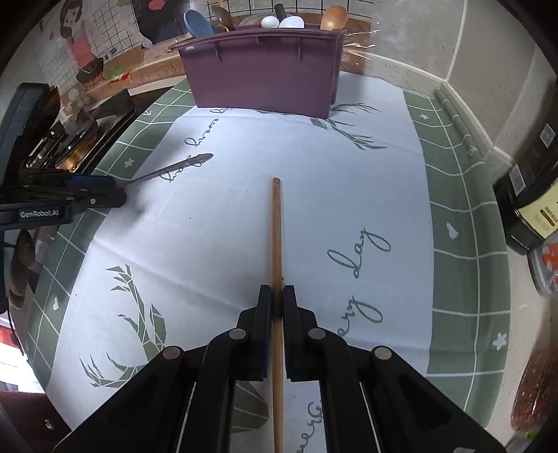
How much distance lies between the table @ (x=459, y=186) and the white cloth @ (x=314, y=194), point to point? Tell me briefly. Roughly 15.9 cm.
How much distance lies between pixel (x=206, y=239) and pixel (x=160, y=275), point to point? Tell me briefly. Roughly 4.4 cm.
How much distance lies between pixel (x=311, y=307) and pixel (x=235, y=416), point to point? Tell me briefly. Roughly 8.6 cm.
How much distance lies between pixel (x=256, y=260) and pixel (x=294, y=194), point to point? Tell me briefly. Roughly 5.9 cm.
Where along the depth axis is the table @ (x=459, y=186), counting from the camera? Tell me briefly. 15.6 cm, roughly.
